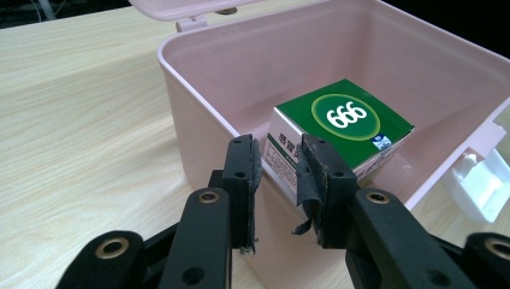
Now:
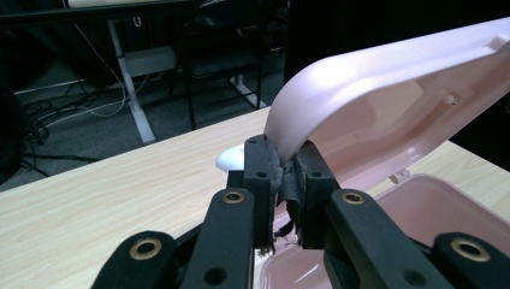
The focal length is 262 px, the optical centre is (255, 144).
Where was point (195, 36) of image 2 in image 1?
out of view
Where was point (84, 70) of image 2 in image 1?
out of view
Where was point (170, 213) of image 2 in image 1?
[81, 80]
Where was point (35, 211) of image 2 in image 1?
out of view
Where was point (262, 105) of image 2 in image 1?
hidden
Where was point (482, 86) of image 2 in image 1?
out of view
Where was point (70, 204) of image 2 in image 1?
out of view
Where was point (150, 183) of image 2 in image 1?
[56, 54]
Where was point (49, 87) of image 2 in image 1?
out of view
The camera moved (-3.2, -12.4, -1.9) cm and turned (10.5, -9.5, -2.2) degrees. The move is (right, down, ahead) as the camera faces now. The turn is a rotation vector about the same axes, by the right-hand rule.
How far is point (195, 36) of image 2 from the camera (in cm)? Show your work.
Match in image 1: out of view, so can't triangulate
Estimated depth ≈ 119.1 cm
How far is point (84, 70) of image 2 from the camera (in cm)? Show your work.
Match in image 1: out of view, so can't triangulate
Estimated depth ≈ 173.4 cm
